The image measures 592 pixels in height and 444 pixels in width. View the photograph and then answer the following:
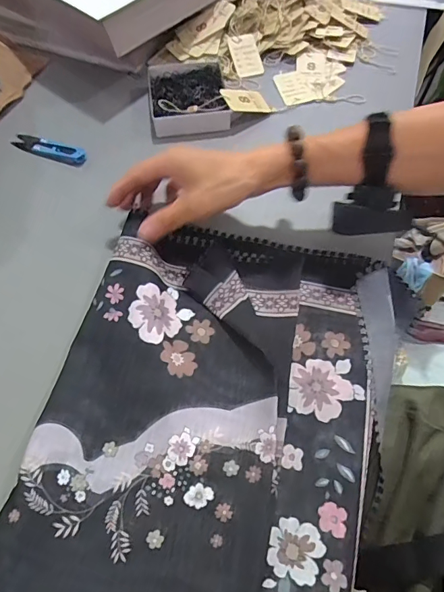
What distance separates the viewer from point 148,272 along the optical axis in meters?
0.413

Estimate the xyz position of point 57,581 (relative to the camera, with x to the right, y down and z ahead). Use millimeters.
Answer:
(-117, 203, 303)

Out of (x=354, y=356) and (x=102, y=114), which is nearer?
(x=354, y=356)

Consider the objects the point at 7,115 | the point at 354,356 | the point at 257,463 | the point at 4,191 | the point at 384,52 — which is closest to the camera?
the point at 257,463

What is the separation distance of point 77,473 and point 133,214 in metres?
0.249

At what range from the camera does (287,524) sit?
32.6cm

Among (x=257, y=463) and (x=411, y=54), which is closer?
(x=257, y=463)

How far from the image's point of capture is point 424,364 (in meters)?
1.110

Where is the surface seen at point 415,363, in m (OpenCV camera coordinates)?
(0.504, 0.174, 1.106)

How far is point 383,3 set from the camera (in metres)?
0.696

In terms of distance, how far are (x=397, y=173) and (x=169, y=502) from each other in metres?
0.335

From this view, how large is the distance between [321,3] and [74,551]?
2.477 feet

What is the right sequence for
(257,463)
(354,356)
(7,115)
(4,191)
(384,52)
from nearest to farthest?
1. (257,463)
2. (354,356)
3. (4,191)
4. (7,115)
5. (384,52)

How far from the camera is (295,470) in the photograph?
1.132 ft

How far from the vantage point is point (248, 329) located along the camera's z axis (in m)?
0.403

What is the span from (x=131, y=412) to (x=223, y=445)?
83 millimetres

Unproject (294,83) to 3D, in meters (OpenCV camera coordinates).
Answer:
(0.099, -0.292, 0.584)

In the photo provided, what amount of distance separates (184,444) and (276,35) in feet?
1.871

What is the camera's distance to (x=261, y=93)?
1.869ft

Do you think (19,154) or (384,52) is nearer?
(19,154)

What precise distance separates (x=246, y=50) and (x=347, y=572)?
0.621 meters

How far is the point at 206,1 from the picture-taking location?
0.599 meters

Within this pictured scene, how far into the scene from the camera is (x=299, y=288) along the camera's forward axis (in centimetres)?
43.4
